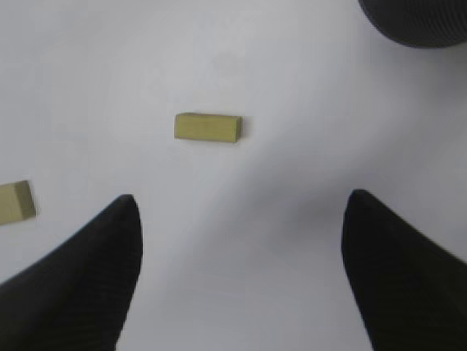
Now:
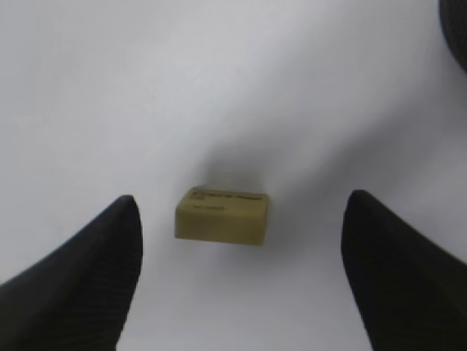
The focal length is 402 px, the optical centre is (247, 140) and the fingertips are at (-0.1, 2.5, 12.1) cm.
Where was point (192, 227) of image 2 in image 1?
[186, 130]
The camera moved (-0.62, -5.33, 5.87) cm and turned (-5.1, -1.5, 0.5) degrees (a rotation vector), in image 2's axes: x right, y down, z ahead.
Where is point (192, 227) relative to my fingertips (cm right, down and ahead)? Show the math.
Same point in image 1: (186, 130)
Lens distortion: small
Without the rotation = (186, 130) rotated by (5.1, 1.5, -0.5) degrees = (196, 95)
Parallax in y = 95 − 227 = -132 px
Pixels from centre = 95 − 140 = -45 px
Depth = (focal length × move down − pixels from centre × move ahead) ÷ parallax = (402 × (-5.33) − (-45) × 5.87) ÷ (-132) = (-2142.66 − (-264.15)) ÷ (-132) = -1878.51 ÷ (-132) = 14.2 cm
Right of the camera = (x − centre x) × depth ÷ focal length = (192 − 247) × 14.2 ÷ 402 = -1.9 cm
Down from the camera = (y − centre y) × depth ÷ focal length = (227 − 140) × 14.2 ÷ 402 = 3.1 cm
From the fingertips = (right, down, depth) − fingertips = (-1.9, 3.1, 14.2) − (-0.1, 2.5, 12.1) = (-1.8, 0.6, 2.1) cm
Would closing now pinch that exact spot? no
